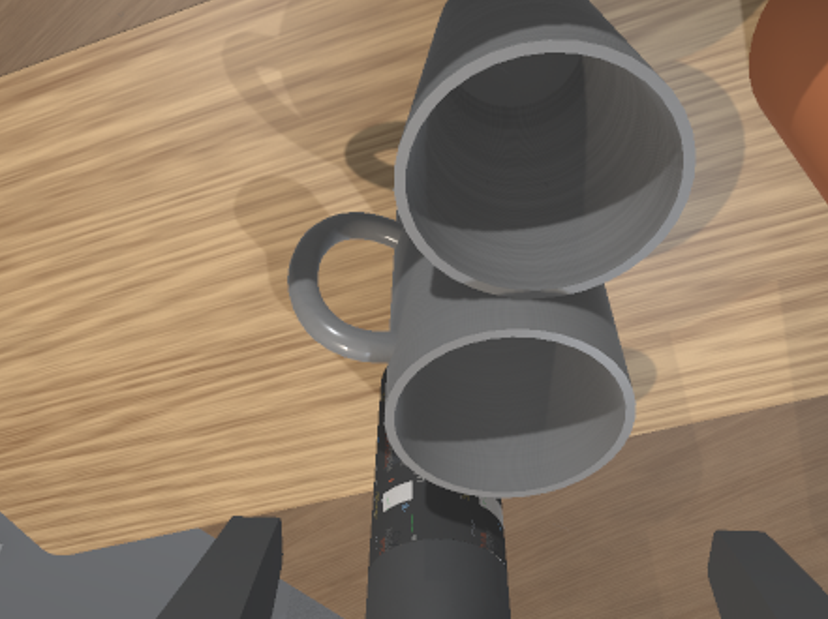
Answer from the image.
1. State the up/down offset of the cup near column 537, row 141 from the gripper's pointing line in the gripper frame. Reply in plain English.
Shift 2.3 cm up to line up.
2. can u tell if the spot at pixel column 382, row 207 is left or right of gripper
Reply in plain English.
Going by the photo, left.
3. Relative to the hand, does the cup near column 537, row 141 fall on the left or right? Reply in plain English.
Right, judging by the image.
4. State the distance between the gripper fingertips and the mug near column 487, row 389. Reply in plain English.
Around 18.7 cm, I'd say.
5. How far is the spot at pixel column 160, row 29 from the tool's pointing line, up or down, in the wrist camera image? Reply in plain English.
Jog 5.8 cm up.
